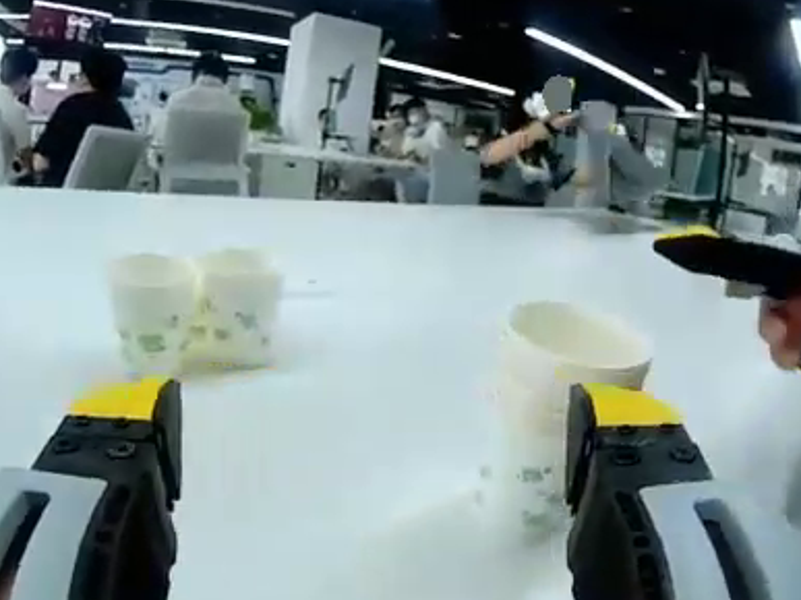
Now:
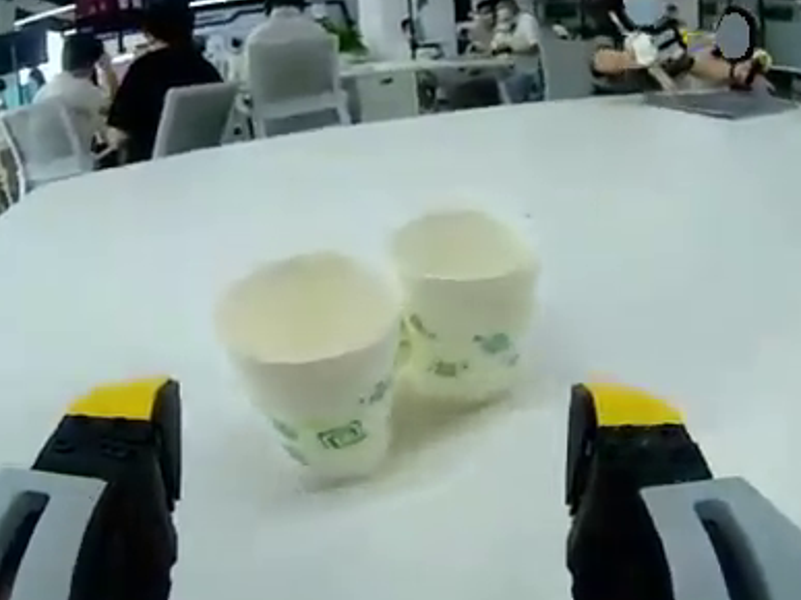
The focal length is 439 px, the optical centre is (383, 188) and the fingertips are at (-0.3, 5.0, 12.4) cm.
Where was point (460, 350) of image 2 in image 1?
[226, 320]
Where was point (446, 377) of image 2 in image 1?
[217, 339]
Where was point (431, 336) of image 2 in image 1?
[213, 310]
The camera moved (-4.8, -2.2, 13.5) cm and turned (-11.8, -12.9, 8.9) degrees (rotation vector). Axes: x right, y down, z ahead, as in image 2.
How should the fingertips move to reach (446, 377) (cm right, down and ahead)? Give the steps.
Same point in image 1: (217, 339)
Lens distortion: too large to triangulate
Estimated depth ~ 20.0 cm
Right of the camera ~ 3.1 cm
Down from the camera ~ 9.3 cm
Offset = (right, down, depth) - fingertips = (3.1, 9.3, 20.0) - (-0.3, 5.0, 12.4) = (3.4, 4.3, 7.6) cm
Between the fingers? no
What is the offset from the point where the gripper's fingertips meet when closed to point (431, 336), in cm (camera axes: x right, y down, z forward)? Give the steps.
Same point in image 1: (213, 310)
Lens distortion: too large to triangulate
Estimated depth ~ 19.3 cm
Right of the camera ~ 2.2 cm
Down from the camera ~ 6.8 cm
Offset = (right, down, depth) - fingertips = (2.2, 6.8, 19.3) - (-0.3, 5.0, 12.4) = (2.5, 1.8, 6.9) cm
Between the fingers? no
